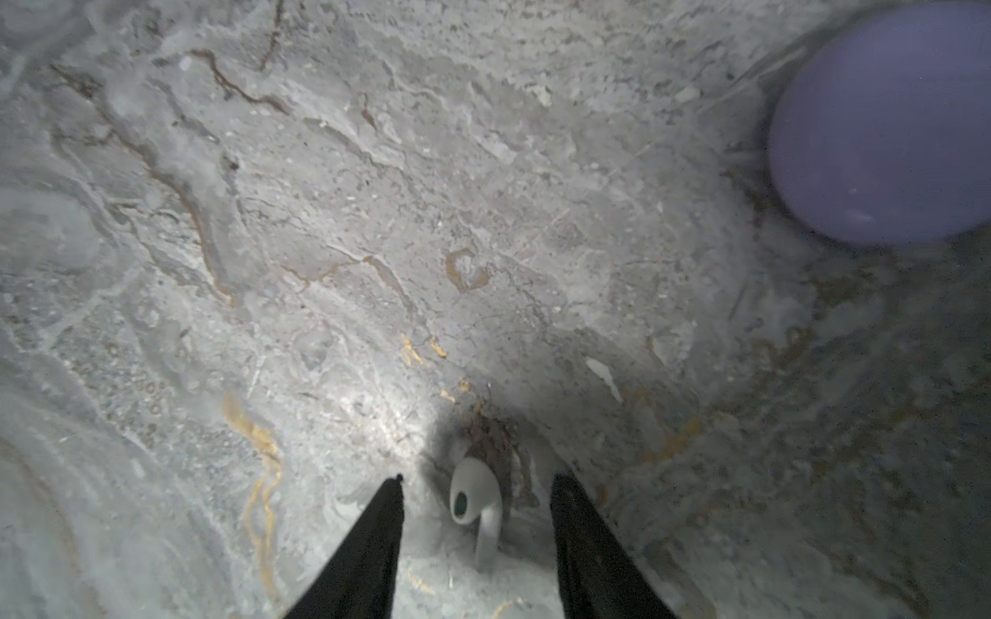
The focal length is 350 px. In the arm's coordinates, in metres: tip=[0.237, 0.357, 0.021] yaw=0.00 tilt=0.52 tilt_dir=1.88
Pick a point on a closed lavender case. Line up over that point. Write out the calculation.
Closed lavender case: pixel (884, 123)
Spot straight below the gripper: (477, 488)
Error right in the image ≈ 0.092 m
Error up in the image ≈ 0.085 m
Image right, in the arm's axes = (cos(yaw), sin(yaw)) = (cos(0.00), sin(0.00)) = (1.000, 0.000)
Image up, in the arm's axes = (-sin(yaw), cos(yaw)) = (0.000, 1.000)
Move = error right × image right + error up × image up = 0.092 × (1.000, 0.000) + 0.085 × (0.000, 1.000) = (0.092, 0.085) m
New position = tip + move = (0.237, 0.357) + (0.092, 0.085) = (0.329, 0.442) m
Length of the move = √(0.092² + 0.085²) = 0.125 m
Lined up to begin with (within 0.02 m)? 0.125 ≥ 0.02, so no
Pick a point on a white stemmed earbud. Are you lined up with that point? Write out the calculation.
White stemmed earbud: pixel (476, 506)
Spot straight below the gripper: (477, 488)
Error right in the image ≈ 0.000 m
Error up in the image ≈ -0.005 m
Image right, in the arm's axes = (cos(yaw), sin(yaw)) = (cos(0.00), sin(0.00)) = (1.000, 0.000)
Image up, in the arm's axes = (-sin(yaw), cos(yaw)) = (0.000, 1.000)
Move = error right × image right + error up × image up = 0.000 × (1.000, 0.000) + (-0.005) × (0.000, 1.000) = (0.000, -0.005) m
New position = tip + move = (0.237, 0.357) + (0.000, -0.005) = (0.237, 0.352) m
Length of the move = √(0.000² + (-0.005)²) = 0.005 m
Lined up (within 0.02 m)? 0.005 < 0.02, so yes
